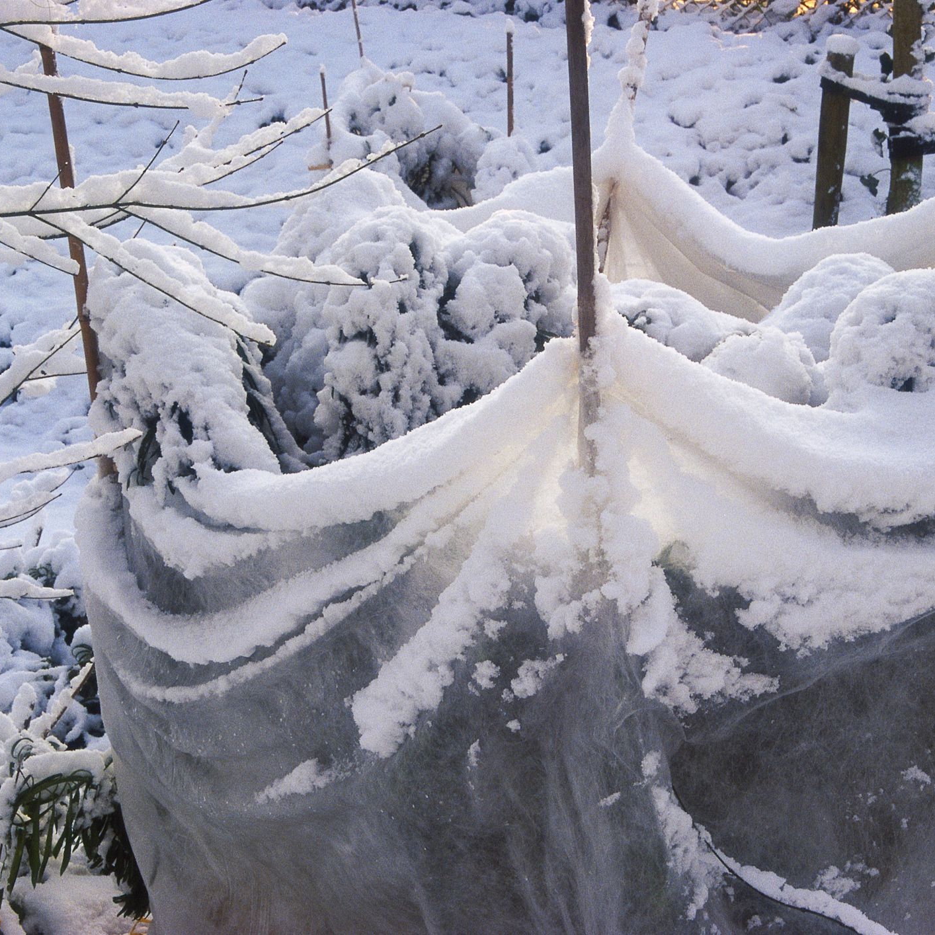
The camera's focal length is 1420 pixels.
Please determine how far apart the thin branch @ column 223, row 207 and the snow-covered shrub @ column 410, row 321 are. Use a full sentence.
The thin branch @ column 223, row 207 and the snow-covered shrub @ column 410, row 321 are 45 cm apart.
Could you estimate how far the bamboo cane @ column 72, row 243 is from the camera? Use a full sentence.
The scene depth at the bamboo cane @ column 72, row 243 is 169 cm.
